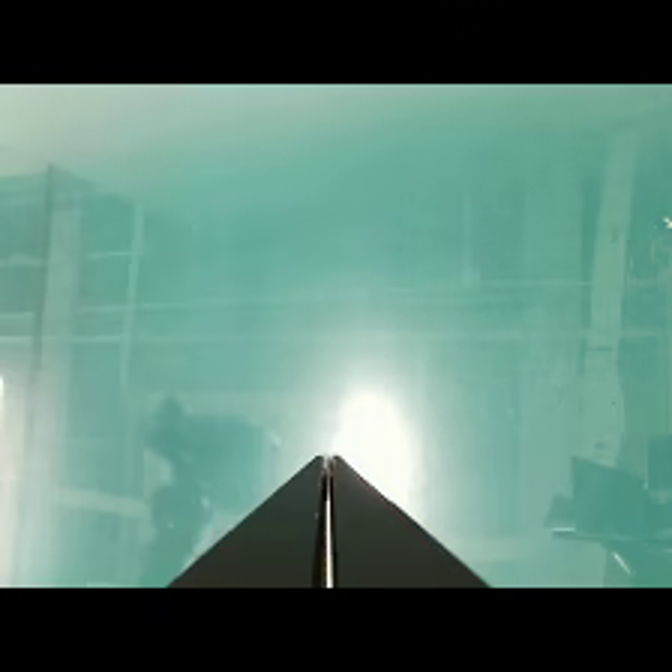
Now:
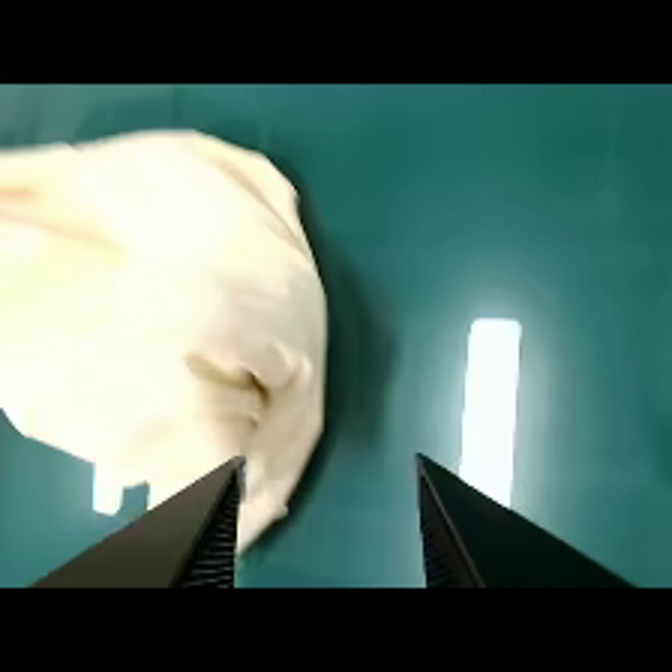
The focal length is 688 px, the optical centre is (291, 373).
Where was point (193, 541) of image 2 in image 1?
on the gripper
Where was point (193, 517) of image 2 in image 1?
on the gripper
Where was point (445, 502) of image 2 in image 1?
on the gripper
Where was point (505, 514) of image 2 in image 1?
on the gripper
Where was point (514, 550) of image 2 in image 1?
on the gripper
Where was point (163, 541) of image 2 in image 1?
on the gripper
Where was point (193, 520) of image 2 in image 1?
on the gripper
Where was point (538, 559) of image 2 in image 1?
on the gripper
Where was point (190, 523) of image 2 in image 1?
on the gripper
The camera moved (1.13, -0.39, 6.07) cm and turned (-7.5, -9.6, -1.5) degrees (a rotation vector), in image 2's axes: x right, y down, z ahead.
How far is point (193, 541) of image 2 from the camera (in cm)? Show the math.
Same point in image 1: it moves with the camera, so can't triangulate
Depth by eye ≈ 12.5 cm
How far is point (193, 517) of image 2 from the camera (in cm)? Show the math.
Same point in image 1: it moves with the camera, so can't triangulate
Depth by eye ≈ 13.1 cm
